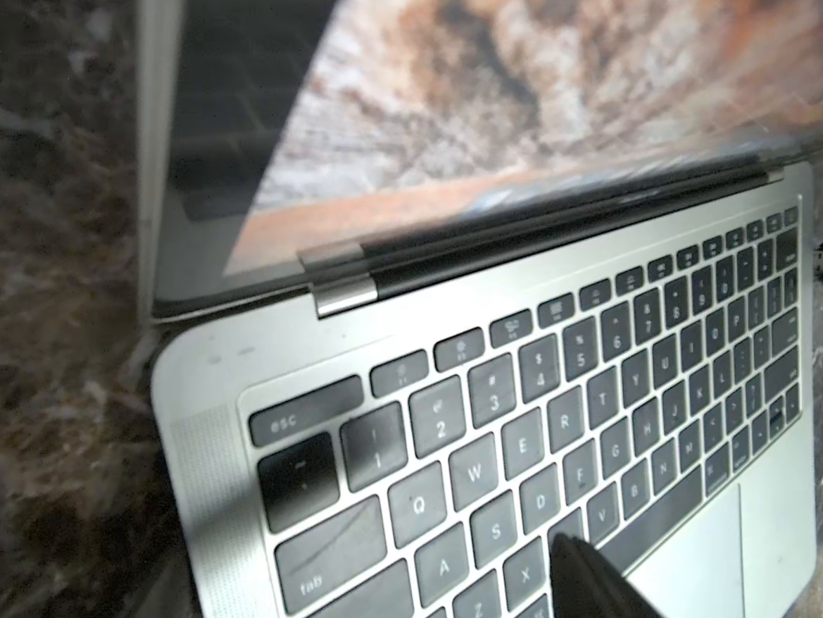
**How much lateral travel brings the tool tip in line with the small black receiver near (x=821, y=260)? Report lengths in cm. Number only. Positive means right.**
+23.3

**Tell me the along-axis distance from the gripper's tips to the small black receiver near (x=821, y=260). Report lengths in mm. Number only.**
163

